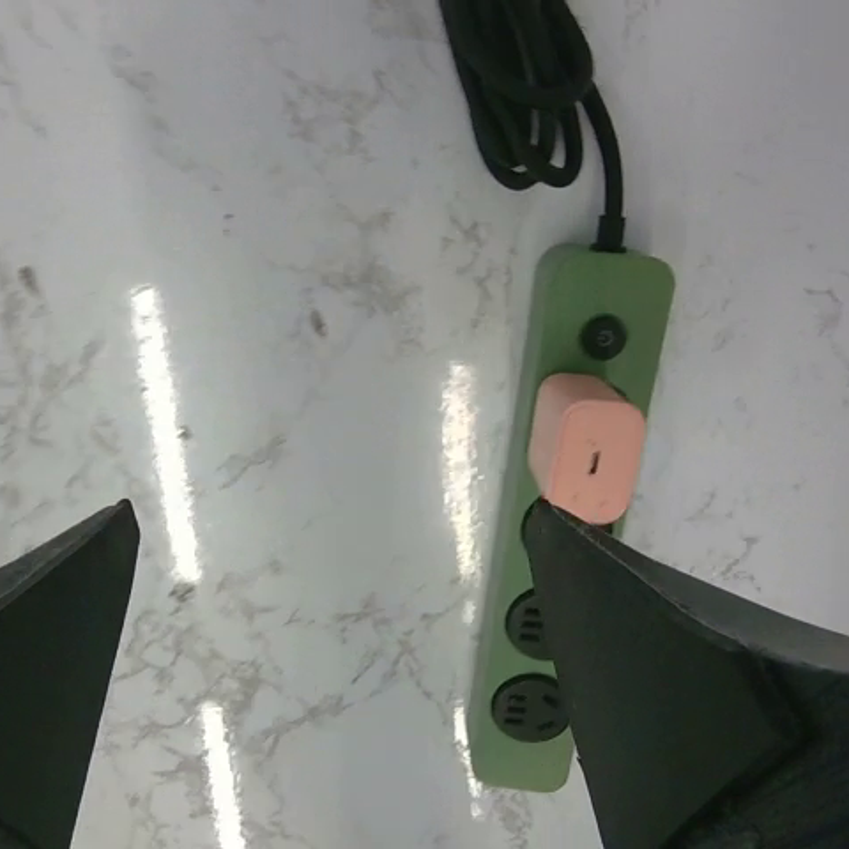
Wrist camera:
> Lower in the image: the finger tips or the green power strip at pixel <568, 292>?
The finger tips
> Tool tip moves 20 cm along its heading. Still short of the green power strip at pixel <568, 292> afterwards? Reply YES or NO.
NO
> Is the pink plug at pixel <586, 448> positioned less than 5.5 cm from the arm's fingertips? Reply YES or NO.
NO
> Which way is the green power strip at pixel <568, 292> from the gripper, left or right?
Right
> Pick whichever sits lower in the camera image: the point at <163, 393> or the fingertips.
The fingertips
